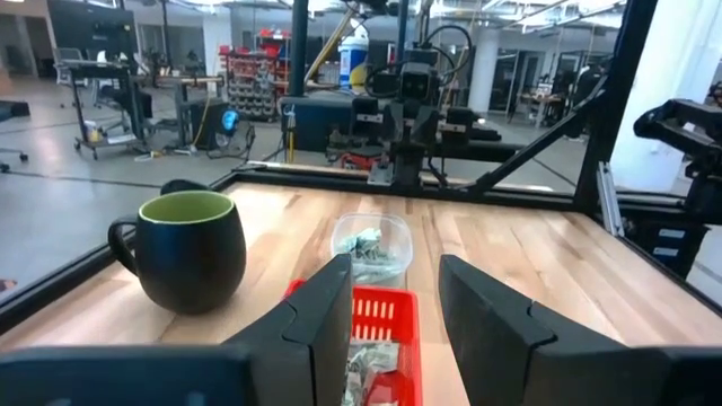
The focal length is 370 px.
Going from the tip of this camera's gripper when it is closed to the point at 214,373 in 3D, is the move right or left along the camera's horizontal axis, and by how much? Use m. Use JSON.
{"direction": "left", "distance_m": 0.025}

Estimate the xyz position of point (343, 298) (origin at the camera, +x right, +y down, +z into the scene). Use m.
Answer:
(-0.005, 0.021, 0.082)

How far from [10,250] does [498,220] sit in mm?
2141

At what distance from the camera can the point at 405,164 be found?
65.8 cm

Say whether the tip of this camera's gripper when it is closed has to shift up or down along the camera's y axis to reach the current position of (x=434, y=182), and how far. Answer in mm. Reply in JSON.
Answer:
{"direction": "up", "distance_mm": 66}

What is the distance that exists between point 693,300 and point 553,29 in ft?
12.661

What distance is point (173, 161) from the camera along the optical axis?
2.860 meters

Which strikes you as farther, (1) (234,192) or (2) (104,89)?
(2) (104,89)

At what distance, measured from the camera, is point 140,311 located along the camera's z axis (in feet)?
1.107

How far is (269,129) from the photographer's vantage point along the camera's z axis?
12.120 feet

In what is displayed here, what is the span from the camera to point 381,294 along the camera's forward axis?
0.314 m

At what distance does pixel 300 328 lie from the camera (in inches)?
2.48

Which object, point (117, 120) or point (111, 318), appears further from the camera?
point (117, 120)

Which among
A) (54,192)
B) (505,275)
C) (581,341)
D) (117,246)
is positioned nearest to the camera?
(581,341)

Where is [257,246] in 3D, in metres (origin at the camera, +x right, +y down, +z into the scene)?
(-0.135, 0.051, 0.463)

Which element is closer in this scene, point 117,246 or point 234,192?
point 117,246

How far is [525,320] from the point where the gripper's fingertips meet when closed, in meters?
0.047

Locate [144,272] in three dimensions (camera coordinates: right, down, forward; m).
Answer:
(-0.198, 0.060, 0.329)

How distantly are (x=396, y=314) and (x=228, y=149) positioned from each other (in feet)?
10.555

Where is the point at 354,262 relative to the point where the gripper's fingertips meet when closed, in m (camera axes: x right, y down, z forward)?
(-0.020, 0.039, 0.274)

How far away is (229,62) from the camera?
3467 millimetres

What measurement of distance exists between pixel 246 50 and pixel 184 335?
12.170 feet

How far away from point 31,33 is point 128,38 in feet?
5.509

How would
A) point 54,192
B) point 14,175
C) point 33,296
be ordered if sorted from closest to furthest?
point 33,296, point 54,192, point 14,175

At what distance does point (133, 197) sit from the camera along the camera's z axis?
223.7 centimetres

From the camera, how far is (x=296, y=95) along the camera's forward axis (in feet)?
3.327

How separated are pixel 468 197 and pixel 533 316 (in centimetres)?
62.3
